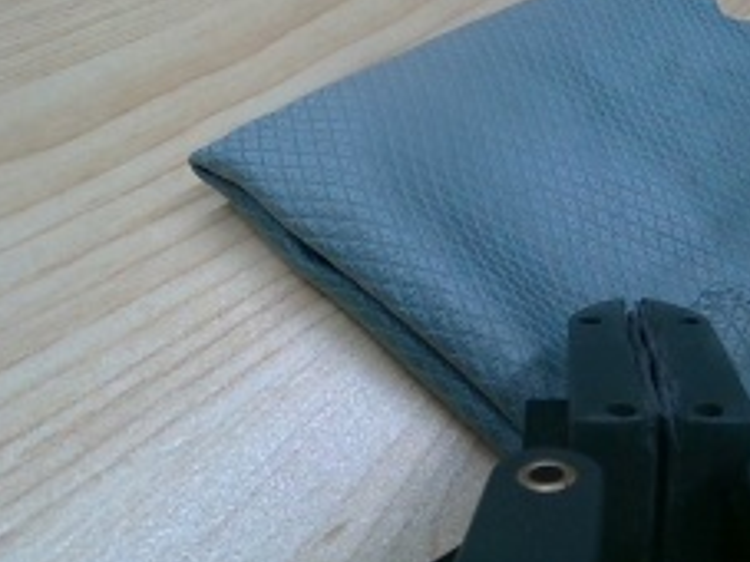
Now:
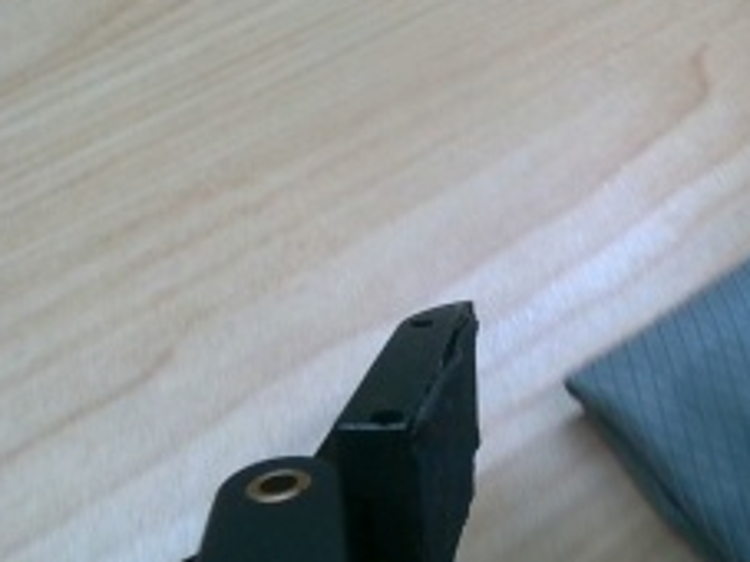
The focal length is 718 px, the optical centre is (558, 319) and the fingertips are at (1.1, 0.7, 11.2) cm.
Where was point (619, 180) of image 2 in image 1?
[285, 41]
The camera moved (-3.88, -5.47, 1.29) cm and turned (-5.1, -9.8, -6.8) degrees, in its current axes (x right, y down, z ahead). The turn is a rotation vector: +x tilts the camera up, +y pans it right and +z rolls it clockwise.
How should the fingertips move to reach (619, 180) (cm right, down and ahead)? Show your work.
In image 1: (285, 41)
Lens distortion: small
Corrected for the turn = (285, 41) rotated by (5.1, 9.8, 6.8) degrees = (448, -44)
Parallax in y = -44 - 180 = -224 px
Pixels from centre = -44 - 319 = -363 px
Depth = (focal length * move down - pixels from centre * move ahead) / parallax = (718 * (-5.47) - (-363) * 1.29) / (-224) = (-3927.46 - (-468.27)) / (-224) = -3459.19 / (-224) = 15.4 cm
Right of the camera = (x - centre x) * depth / focal length = (619 - 558) * 15.4 / 718 = 1.3 cm
Down from the camera = (y - centre y) * depth / focal length = (180 - 319) * 15.4 / 718 = -3.0 cm
From the fingertips = (right, down, depth) - fingertips = (1.3, -3.0, 15.4) - (1.1, 0.7, 11.2) = (0.2, -3.7, 4.2) cm
Is that point where the fingertips would close? no
